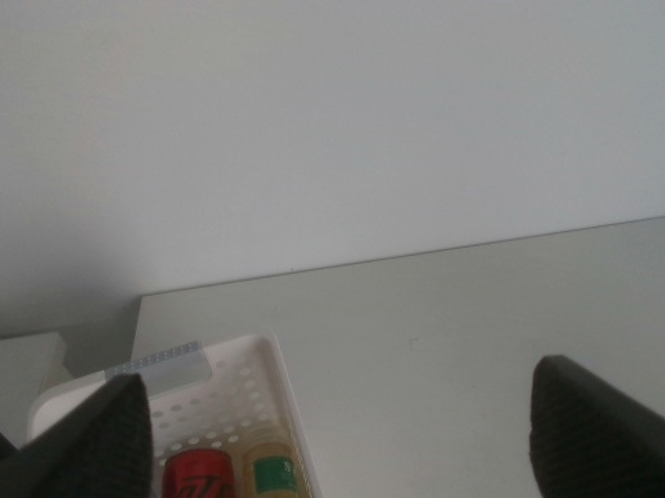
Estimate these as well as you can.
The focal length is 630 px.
Operator: Which is at a greater distance from the camera, the surface at x=118, y=32 or the surface at x=42, y=198?
Robot: surface at x=42, y=198
Operator: Distance from camera to the surface at x=136, y=174: does it exceed 90 cm? Return a boolean.
Robot: False
Operator: Are the camera and the surface at x=376, y=266 separated by more than 40 cm? Return a boolean.
Robot: True
Operator: What's the camera depth reading for the surface at x=396, y=237 (centimetres)? Digits only.
Robot: 68.2
